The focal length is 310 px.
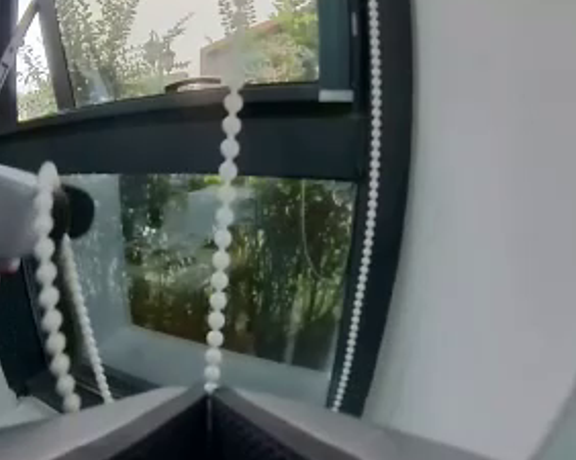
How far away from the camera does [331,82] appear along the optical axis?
0.28 metres

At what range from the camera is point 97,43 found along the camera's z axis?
52.4 centimetres

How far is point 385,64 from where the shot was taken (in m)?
0.24

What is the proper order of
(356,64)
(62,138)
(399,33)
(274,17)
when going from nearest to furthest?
(399,33), (356,64), (62,138), (274,17)

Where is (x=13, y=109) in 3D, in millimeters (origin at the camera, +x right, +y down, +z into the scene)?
(-588, -278, 481)

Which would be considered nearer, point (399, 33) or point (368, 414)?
point (399, 33)

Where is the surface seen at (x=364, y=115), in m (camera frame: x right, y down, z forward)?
(0.077, -0.111, 0.298)

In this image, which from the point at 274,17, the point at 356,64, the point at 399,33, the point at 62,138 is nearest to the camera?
the point at 399,33

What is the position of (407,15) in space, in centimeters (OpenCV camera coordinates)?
(10.4, -17.3, 22.5)

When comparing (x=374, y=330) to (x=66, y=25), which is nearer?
(x=374, y=330)

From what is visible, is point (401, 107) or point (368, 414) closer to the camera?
point (401, 107)

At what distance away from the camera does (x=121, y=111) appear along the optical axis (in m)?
0.33

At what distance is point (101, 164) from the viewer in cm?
36.4

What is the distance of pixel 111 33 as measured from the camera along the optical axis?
0.51 m

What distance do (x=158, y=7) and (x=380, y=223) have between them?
1.874 ft

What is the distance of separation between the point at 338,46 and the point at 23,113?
27.23 inches

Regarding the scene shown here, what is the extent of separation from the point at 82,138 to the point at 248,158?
24.7 cm

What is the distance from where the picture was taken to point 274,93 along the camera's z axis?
0.975ft

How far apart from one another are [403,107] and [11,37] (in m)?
0.79

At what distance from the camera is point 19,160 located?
0.39 meters

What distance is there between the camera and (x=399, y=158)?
0.25 meters

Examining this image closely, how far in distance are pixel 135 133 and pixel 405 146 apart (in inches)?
11.93
